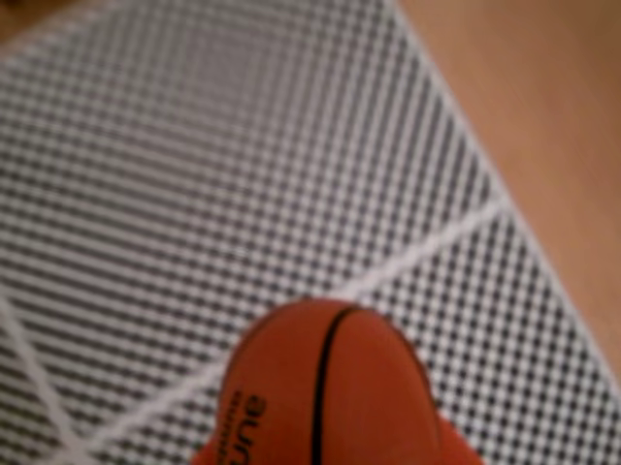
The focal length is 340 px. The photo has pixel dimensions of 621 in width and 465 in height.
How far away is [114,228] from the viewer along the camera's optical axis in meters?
0.185

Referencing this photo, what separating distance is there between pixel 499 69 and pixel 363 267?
15.0 centimetres

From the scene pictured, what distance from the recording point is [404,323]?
19.6 cm

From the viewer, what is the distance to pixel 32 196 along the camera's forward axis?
0.184m

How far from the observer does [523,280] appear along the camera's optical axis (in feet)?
0.656

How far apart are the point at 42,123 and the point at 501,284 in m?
0.278

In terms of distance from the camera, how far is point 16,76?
187 millimetres

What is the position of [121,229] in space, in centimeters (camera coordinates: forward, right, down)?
(18.6, -10.2, -0.5)

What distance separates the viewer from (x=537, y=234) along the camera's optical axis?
20.5 centimetres

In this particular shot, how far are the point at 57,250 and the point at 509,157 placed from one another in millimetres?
267

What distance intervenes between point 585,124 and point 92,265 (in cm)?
30.6

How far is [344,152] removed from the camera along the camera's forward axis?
0.195 meters

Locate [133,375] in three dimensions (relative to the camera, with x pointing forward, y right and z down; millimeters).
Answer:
(186, -96, 76)

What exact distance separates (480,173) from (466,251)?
0.155ft

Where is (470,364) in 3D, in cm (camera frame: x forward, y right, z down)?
(19.7, 9.4, 7.4)

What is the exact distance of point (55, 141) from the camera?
18.7 centimetres

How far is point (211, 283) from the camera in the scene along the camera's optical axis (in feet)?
0.623

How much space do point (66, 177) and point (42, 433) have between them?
0.142 m
